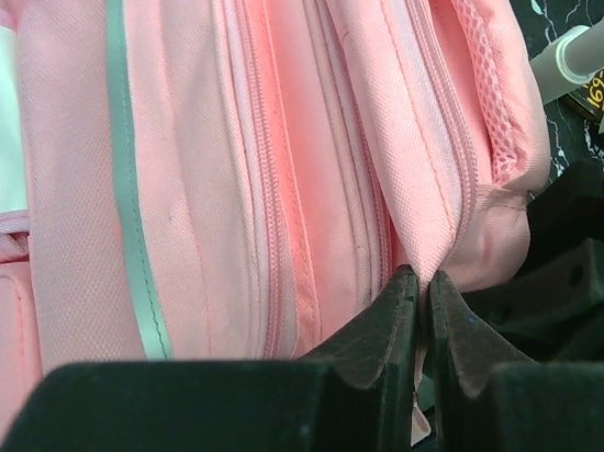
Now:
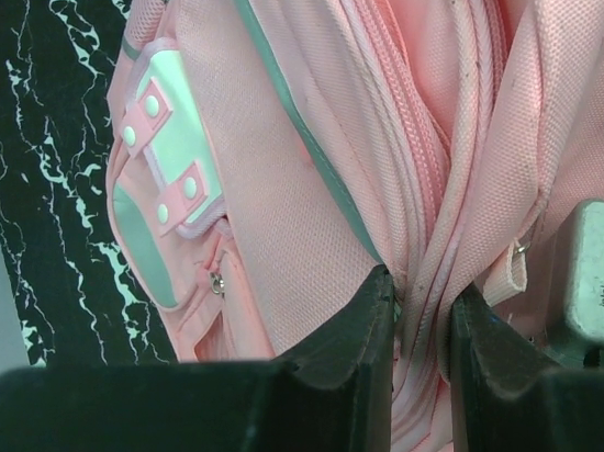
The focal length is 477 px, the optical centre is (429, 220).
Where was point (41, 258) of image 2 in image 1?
out of view
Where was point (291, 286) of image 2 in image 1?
hidden
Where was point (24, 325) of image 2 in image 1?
out of view
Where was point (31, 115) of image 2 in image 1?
out of view
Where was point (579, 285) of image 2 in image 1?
moved
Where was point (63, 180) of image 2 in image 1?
out of view
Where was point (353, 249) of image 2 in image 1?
hidden
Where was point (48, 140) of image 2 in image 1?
out of view
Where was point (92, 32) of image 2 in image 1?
out of view
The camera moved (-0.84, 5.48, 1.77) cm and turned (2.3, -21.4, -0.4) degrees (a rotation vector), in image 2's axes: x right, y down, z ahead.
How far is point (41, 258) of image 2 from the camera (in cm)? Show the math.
In image 1: out of view, so can't triangulate
Estimated depth ≈ 41.7 cm
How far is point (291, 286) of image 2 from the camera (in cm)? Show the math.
In image 1: hidden, so can't triangulate
Estimated depth ≈ 17.6 cm
